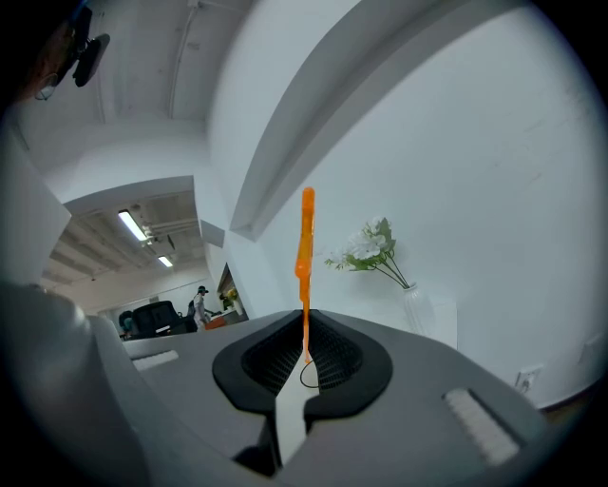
What depth would a depth sensor at the camera report for pixel (263, 136)? Around 426 millimetres
In this picture, how far from the camera is pixel (231, 167)? Around 701 millimetres
From this vantage point, how far off is pixel (366, 193)? Around 380 millimetres
Pixel (405, 294) further away than pixel (283, 328)? Reply YES or NO. YES
Pixel (191, 220) or pixel (283, 215): which one is nearer the camera? Pixel (283, 215)
